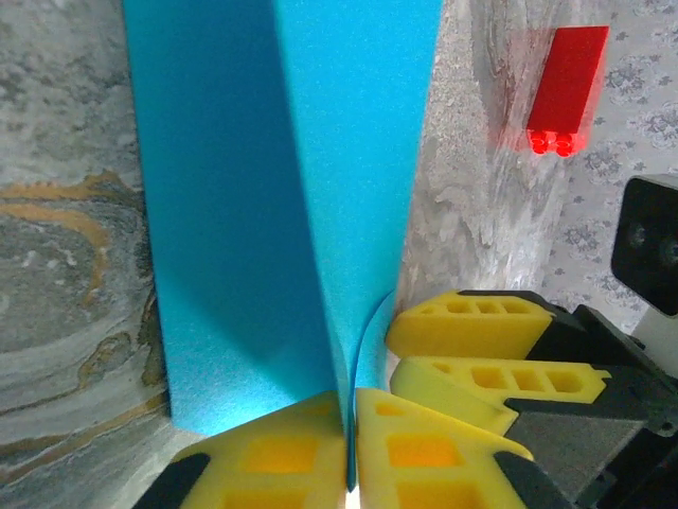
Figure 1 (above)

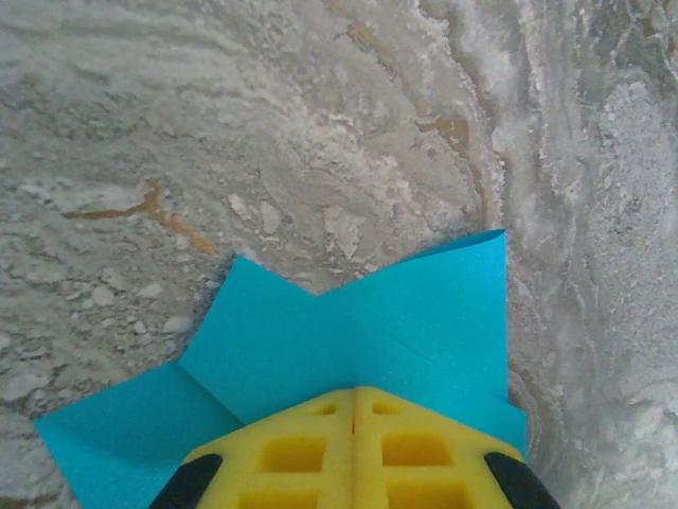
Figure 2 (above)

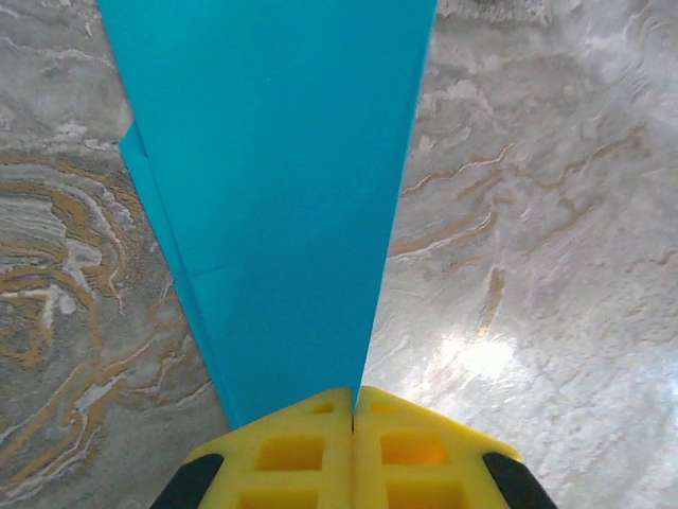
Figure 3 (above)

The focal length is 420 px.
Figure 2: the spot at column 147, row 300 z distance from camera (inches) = 2.7
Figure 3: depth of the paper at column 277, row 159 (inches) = 4.7
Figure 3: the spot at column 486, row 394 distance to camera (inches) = 5.2
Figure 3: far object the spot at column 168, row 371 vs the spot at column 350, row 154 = spot at column 350, row 154
